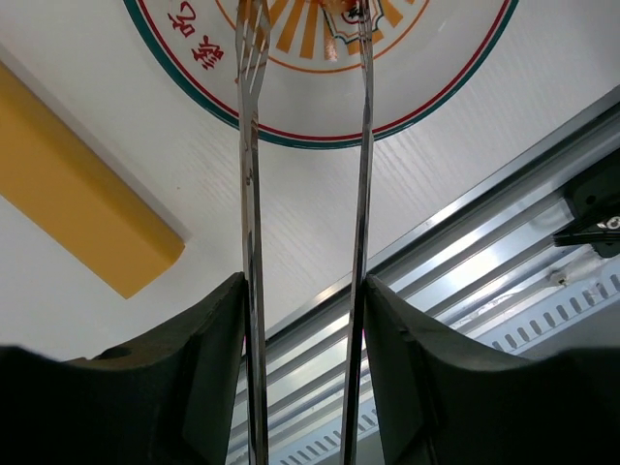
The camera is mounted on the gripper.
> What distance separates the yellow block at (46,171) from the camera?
21.1 cm
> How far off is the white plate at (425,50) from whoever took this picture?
20.5 cm
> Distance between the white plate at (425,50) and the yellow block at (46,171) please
22.1 cm
